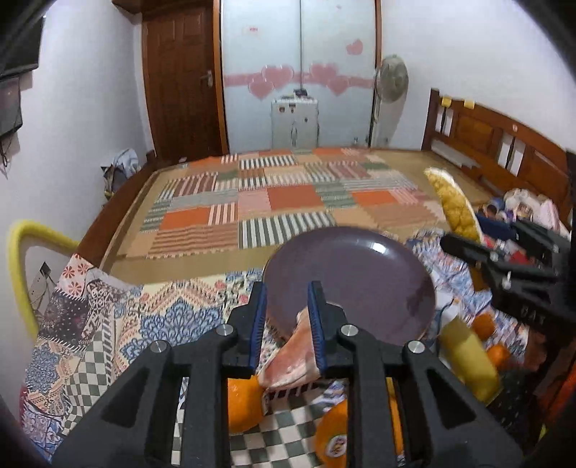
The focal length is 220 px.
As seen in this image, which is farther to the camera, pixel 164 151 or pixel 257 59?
pixel 164 151

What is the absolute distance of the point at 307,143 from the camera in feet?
5.45

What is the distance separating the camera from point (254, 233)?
2.080ft

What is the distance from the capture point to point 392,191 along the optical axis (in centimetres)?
84.4

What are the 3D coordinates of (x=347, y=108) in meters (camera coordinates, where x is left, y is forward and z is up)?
(-0.572, 1.876, 1.207)

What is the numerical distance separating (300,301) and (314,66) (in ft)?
6.86

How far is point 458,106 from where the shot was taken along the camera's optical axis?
3.165ft

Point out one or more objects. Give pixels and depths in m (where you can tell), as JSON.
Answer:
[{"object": "yellow fruit", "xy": [468, 360]}, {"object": "patchwork mat", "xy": [274, 202], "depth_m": 0.772}, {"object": "purple plate", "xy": [364, 274], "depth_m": 0.254}, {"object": "peeled pink pomelo segment", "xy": [293, 358], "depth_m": 0.145}]

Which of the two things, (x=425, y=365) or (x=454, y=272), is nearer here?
(x=425, y=365)

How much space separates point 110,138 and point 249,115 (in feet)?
4.29

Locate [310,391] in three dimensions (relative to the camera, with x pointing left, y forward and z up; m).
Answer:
(-0.019, 0.157, -0.141)

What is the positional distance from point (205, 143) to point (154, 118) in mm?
741

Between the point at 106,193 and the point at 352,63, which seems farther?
the point at 352,63

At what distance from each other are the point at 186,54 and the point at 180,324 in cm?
270.6

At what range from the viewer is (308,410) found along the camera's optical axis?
5.61 inches

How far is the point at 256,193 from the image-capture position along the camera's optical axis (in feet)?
2.71

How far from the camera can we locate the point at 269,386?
131mm

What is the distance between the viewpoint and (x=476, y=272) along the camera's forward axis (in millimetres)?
123
